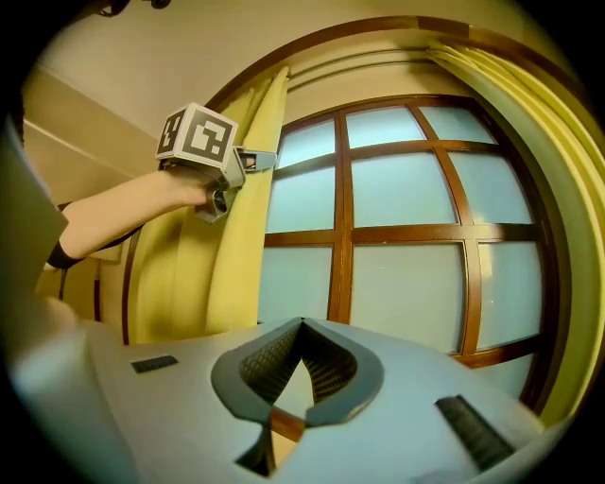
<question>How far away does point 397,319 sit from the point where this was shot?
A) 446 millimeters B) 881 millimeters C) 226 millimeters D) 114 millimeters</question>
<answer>C</answer>
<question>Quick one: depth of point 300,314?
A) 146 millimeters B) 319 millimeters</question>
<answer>B</answer>
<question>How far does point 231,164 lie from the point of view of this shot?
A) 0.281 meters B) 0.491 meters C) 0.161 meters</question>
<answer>C</answer>
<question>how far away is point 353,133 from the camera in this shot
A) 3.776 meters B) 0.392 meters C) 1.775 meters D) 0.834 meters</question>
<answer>B</answer>
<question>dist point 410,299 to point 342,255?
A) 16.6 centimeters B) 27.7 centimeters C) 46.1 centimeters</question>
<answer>A</answer>
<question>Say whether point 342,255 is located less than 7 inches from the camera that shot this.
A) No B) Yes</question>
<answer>A</answer>
